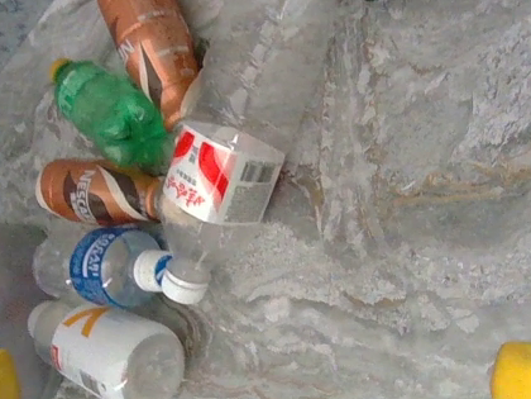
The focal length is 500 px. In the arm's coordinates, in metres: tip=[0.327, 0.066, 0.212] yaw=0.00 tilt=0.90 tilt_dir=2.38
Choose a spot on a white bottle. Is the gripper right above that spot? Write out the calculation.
White bottle: at (113, 352)
Where the gripper would land: (530, 290)
Error right in the picture ~ -0.257 m
Error up in the picture ~ -0.050 m
Picture right, in the arm's axes = (cos(yaw), sin(yaw)) = (cos(0.00), sin(0.00)) = (1.000, 0.000)
Picture up, in the arm's axes = (-sin(yaw), cos(yaw)) = (0.000, 1.000)
Move = error right * picture right + error up * picture up = -0.257 * (1.000, 0.000) + (-0.050) * (0.000, 1.000) = (-0.257, -0.050) m
Target = tip + move = (0.327, 0.066) + (-0.257, -0.050) = (0.070, 0.016) m
Distance to move = sqrt((-0.257)**2 + (-0.050)**2) = 0.262 m
Lined up (within 0.02 m)? 0.262 >= 0.02, so no
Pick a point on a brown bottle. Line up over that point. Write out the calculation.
Brown bottle: at (140, 12)
Where the gripper would land: (530, 290)
Error right in the picture ~ -0.229 m
Error up in the picture ~ 0.199 m
Picture right, in the arm's axes = (cos(yaw), sin(yaw)) = (cos(0.00), sin(0.00)) = (1.000, 0.000)
Picture up, in the arm's axes = (-sin(yaw), cos(yaw)) = (0.000, 1.000)
Move = error right * picture right + error up * picture up = -0.229 * (1.000, 0.000) + 0.199 * (0.000, 1.000) = (-0.229, 0.199) m
Target = tip + move = (0.327, 0.066) + (-0.229, 0.199) = (0.098, 0.265) m
Distance to move = sqrt((-0.229)**2 + 0.199**2) = 0.303 m
Lined up already (within 0.02 m)? 0.303 >= 0.02, so no
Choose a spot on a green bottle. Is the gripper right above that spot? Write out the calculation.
Green bottle: at (113, 113)
Where the gripper would land: (530, 290)
Error right in the picture ~ -0.267 m
Error up in the picture ~ 0.129 m
Picture right, in the arm's axes = (cos(yaw), sin(yaw)) = (cos(0.00), sin(0.00)) = (1.000, 0.000)
Picture up, in the arm's axes = (-sin(yaw), cos(yaw)) = (0.000, 1.000)
Move = error right * picture right + error up * picture up = -0.267 * (1.000, 0.000) + 0.129 * (0.000, 1.000) = (-0.267, 0.129) m
Target = tip + move = (0.327, 0.066) + (-0.267, 0.129) = (0.060, 0.195) m
Distance to move = sqrt((-0.267)**2 + 0.129**2) = 0.297 m
Lined up (within 0.02 m)? 0.297 >= 0.02, so no
